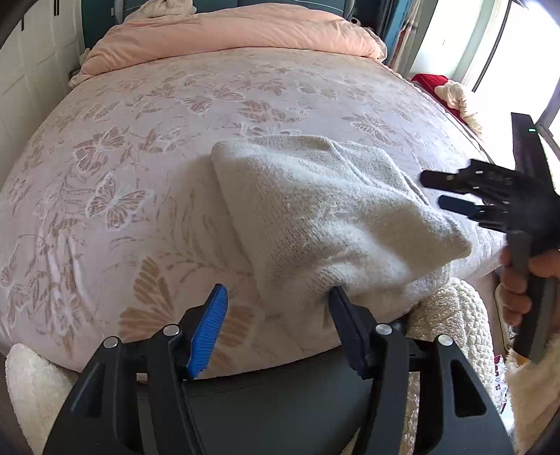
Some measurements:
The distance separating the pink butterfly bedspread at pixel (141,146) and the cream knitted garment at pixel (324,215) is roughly 33.9cm.
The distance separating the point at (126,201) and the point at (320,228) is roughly 26.1cm.
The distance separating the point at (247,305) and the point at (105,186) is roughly 27.9cm.
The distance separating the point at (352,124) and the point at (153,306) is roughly 49.8cm.
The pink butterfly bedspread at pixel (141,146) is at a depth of 31.5cm.
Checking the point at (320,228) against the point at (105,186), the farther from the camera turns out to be the point at (105,186).
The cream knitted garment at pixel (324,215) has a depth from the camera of 17.2cm.
